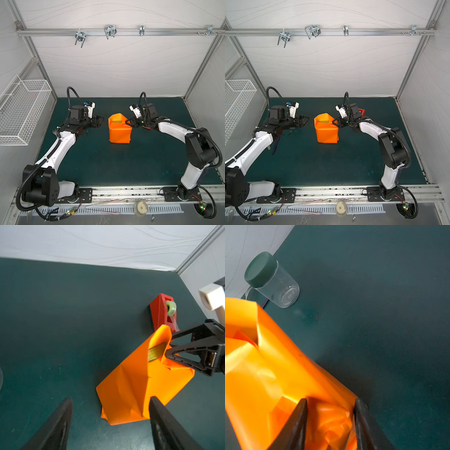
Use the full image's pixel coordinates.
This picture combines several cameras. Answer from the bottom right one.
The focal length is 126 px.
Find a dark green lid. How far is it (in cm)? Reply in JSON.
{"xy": [260, 270], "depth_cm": 27.6}
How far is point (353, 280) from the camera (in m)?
0.301
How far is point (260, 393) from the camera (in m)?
0.119
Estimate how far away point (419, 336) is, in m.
0.202
